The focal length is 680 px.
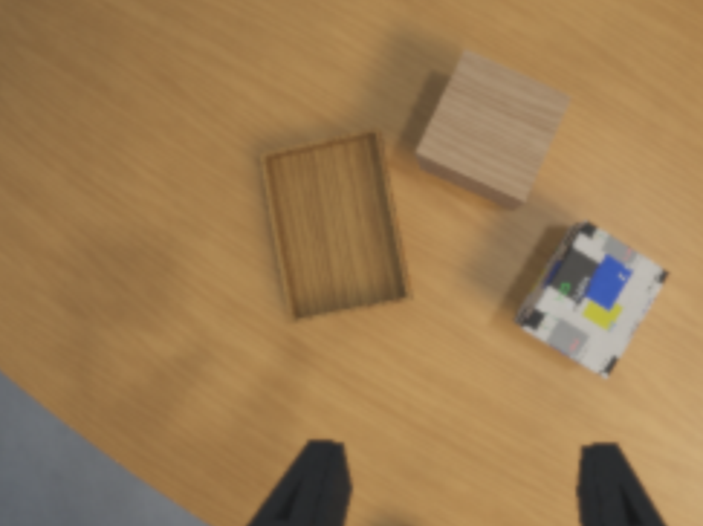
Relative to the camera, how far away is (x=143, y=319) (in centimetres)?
39.5

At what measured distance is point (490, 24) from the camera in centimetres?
36.8

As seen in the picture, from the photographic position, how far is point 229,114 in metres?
0.389

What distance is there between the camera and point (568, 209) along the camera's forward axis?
361 mm

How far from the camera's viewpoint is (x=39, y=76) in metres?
0.408

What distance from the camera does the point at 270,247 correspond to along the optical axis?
15.14 inches

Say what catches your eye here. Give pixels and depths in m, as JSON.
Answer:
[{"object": "tray", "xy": [337, 226], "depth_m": 0.376}, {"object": "block", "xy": [490, 131], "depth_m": 0.312}, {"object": "box", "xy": [591, 296], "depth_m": 0.312}]

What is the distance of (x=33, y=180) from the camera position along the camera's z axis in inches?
16.04
